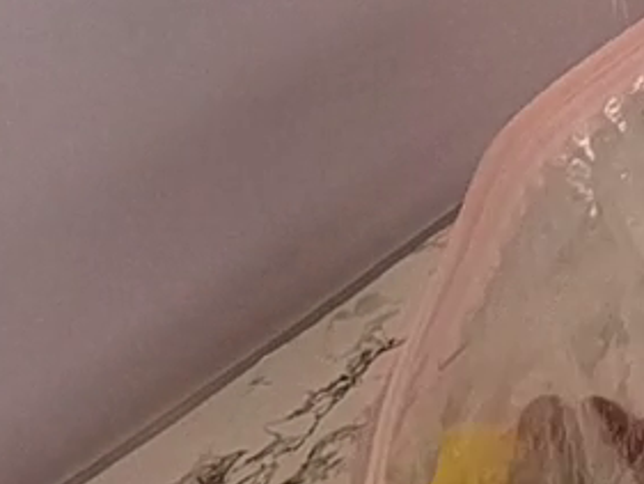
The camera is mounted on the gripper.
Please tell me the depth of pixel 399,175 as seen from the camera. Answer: Pixel 399,175 appears at a camera distance of 664 mm.
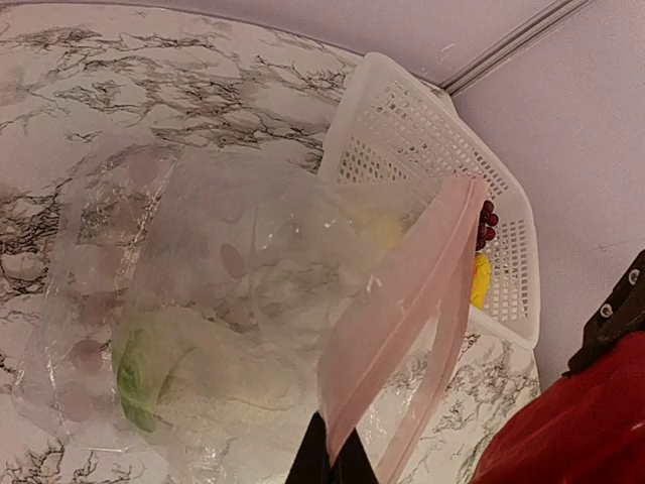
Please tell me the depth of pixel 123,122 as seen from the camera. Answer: Pixel 123,122 appears at a camera distance of 271 mm.
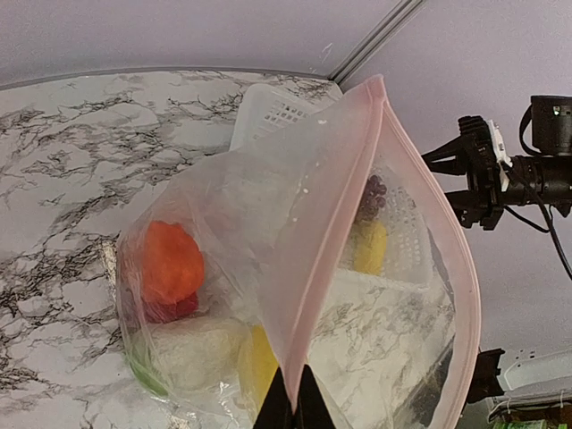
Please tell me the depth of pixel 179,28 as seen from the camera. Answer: Pixel 179,28 appears at a camera distance of 412 mm.
